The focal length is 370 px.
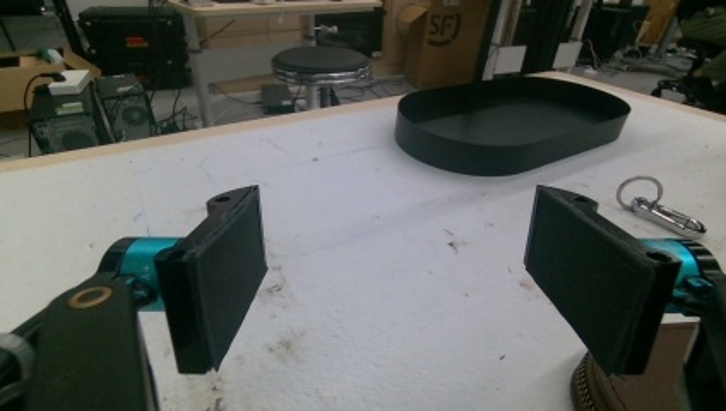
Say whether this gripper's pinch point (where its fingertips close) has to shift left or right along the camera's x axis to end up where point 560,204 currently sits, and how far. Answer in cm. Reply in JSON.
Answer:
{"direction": "right", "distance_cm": 3.9}

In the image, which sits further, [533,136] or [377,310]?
[533,136]

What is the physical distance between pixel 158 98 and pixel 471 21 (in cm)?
195.2

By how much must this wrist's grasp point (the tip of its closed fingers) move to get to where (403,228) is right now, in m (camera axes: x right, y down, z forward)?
(0.019, 0.010, 0.147)

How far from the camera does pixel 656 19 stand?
335.3cm

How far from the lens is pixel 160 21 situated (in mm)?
2063

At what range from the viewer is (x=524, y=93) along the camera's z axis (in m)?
0.506

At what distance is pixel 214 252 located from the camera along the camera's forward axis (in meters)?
0.074

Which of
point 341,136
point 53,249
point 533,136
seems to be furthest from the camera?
point 533,136

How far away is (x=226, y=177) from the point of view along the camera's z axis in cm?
30.8

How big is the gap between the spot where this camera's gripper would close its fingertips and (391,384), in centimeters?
8.9

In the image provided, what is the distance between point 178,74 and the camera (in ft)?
7.172

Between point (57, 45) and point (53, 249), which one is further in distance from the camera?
point (57, 45)

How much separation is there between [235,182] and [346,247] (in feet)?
0.396

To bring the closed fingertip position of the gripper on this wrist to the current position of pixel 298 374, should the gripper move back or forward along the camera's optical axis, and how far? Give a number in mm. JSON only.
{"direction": "forward", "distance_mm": 52}

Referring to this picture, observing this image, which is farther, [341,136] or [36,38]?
[36,38]

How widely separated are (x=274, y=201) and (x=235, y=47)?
1.633 meters

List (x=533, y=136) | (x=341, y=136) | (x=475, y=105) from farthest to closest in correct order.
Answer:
(x=475, y=105) > (x=533, y=136) > (x=341, y=136)

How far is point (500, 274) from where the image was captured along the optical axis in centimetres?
22.4

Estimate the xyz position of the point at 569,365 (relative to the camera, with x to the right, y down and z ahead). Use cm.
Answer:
(9.9, 7.7, 17.5)

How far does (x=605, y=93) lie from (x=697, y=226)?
242 mm

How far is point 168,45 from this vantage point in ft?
6.946

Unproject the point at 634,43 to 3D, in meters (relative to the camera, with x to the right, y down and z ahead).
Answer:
(2.525, -1.486, 3.397)

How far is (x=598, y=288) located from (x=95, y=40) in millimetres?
2684

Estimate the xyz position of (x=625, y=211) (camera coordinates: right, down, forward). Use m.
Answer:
(0.211, 0.006, 0.294)

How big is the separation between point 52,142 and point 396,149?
1297mm

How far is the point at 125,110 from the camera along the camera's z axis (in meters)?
1.369
